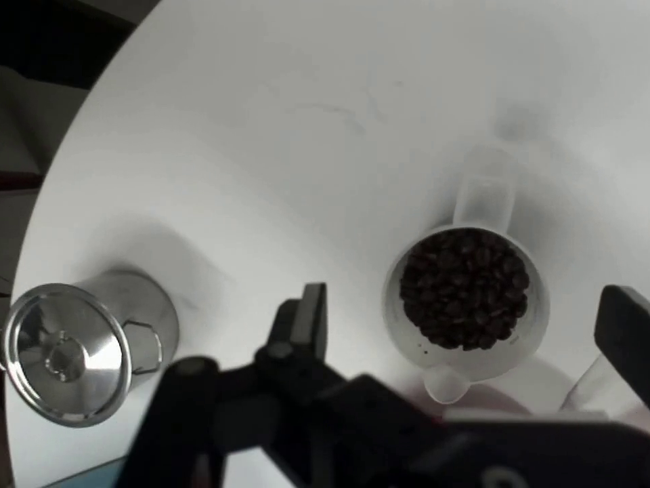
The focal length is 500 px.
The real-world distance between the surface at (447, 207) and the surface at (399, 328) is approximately 9cm.
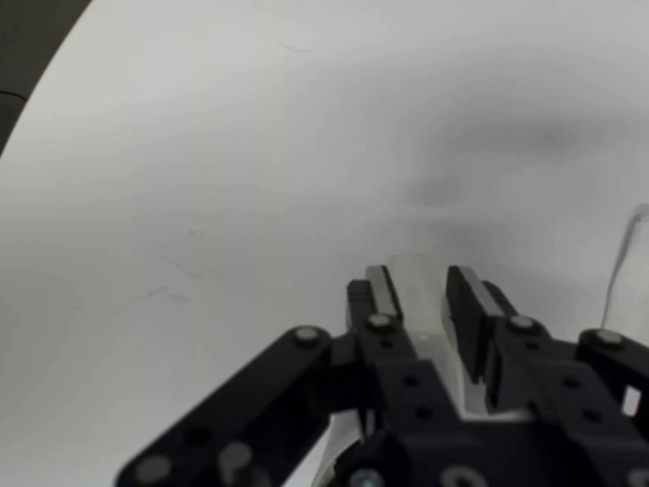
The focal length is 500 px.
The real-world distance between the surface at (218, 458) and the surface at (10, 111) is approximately 148cm.
